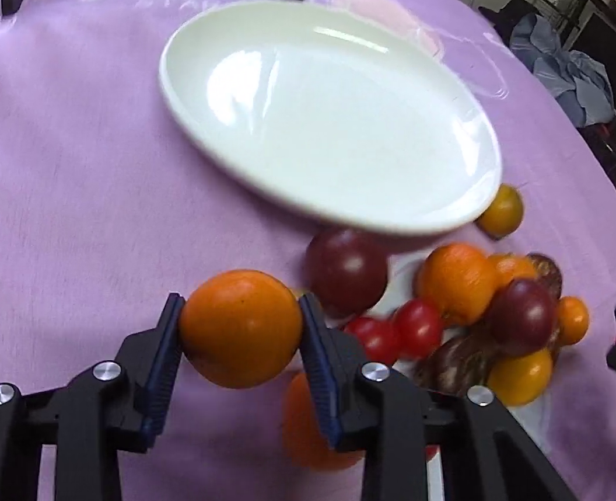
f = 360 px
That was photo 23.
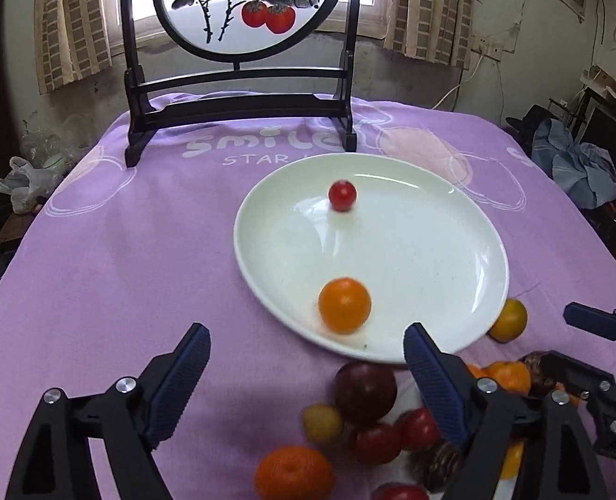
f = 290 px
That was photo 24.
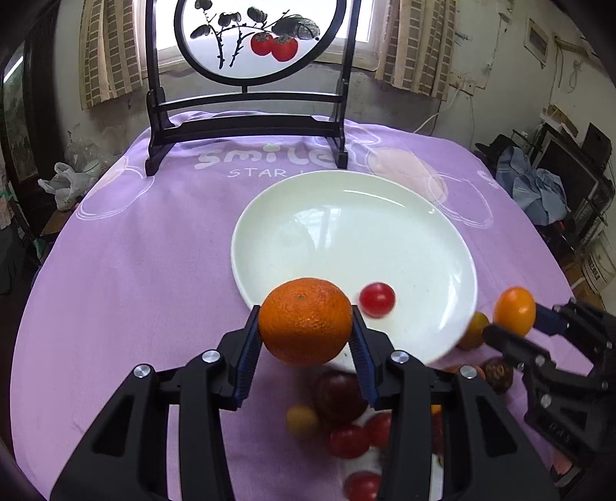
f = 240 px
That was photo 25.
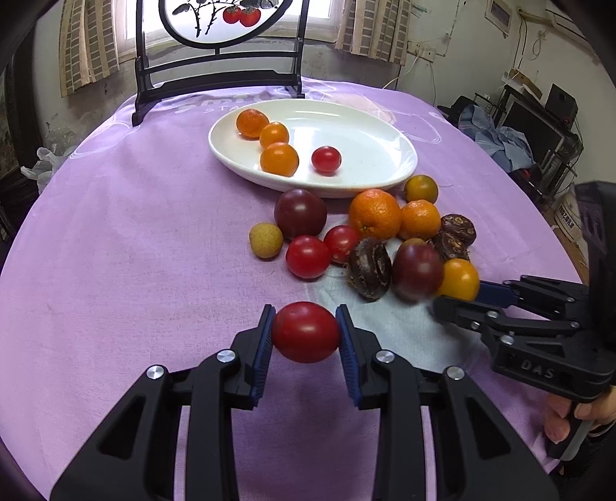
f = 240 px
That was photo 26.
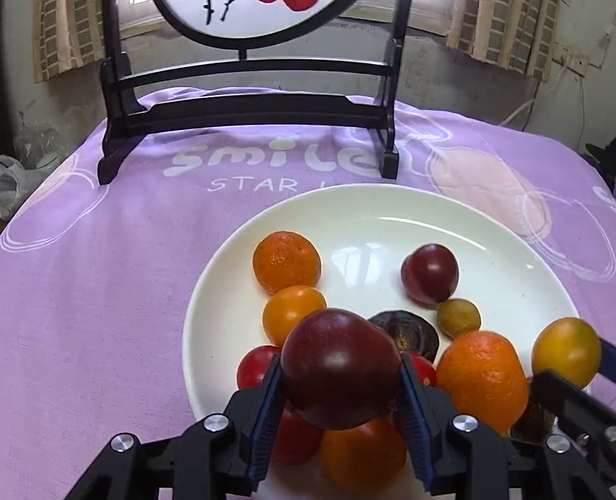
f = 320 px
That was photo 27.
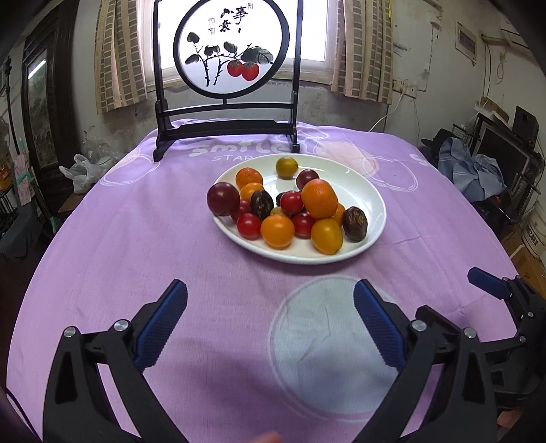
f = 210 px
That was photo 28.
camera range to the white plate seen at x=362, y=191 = 13 inches.
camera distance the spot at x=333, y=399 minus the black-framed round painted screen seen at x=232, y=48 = -8 inches.
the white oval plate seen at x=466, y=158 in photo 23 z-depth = 10 inches.
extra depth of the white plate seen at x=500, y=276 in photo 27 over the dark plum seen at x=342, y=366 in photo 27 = 5 inches.
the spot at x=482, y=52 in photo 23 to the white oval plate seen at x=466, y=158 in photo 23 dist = 12 inches.
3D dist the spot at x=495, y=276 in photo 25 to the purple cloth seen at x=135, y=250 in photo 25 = 18 inches.
